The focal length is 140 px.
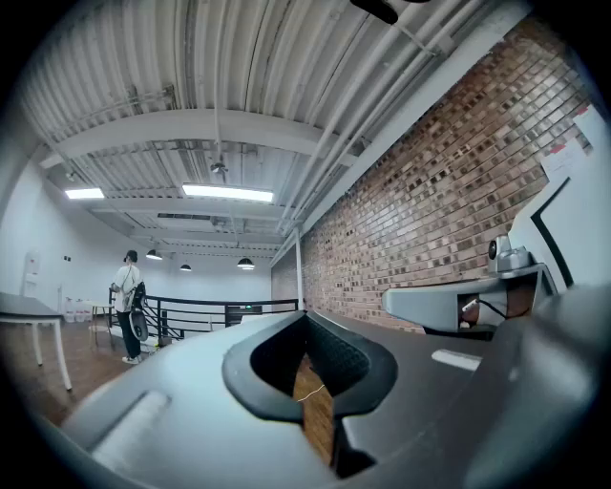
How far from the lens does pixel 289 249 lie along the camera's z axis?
4484 mm

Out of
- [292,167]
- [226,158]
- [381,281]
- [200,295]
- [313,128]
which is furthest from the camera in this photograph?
[200,295]

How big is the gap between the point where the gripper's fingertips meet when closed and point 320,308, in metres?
2.48

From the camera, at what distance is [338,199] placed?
6.599 ft

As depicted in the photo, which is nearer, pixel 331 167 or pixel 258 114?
pixel 258 114

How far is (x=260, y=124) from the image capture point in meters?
1.22

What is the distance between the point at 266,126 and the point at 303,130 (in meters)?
0.41

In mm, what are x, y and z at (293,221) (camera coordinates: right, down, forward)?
(-248, -440, 3055)

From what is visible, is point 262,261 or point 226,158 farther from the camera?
point 262,261

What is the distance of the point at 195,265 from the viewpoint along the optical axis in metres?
5.23

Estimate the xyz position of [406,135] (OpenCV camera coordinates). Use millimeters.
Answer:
(904, -955, 958)

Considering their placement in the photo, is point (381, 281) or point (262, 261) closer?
point (381, 281)

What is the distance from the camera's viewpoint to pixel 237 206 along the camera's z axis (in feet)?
9.37

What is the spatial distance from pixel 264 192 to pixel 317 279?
1678 millimetres

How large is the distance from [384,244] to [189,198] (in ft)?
11.68

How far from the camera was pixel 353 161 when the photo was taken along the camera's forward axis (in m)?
1.65

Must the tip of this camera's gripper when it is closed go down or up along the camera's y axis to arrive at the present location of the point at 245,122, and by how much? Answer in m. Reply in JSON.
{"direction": "up", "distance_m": 1.275}

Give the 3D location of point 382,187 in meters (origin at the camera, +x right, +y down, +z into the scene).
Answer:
(0.755, -0.529, 1.268)

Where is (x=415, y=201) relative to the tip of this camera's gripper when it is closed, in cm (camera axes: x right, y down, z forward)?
(86.2, -36.6, 84.3)

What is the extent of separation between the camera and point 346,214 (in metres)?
1.83

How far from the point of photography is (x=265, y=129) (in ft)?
4.00

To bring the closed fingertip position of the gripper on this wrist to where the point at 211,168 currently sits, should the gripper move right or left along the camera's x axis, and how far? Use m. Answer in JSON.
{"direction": "left", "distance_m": 1.040}

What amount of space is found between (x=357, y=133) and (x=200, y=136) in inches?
65.03

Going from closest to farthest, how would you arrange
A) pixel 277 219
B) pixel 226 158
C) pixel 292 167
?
pixel 226 158 < pixel 292 167 < pixel 277 219

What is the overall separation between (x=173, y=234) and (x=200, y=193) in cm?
360.3

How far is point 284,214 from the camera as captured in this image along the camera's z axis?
2798mm

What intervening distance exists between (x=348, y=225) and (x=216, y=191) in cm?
175.1
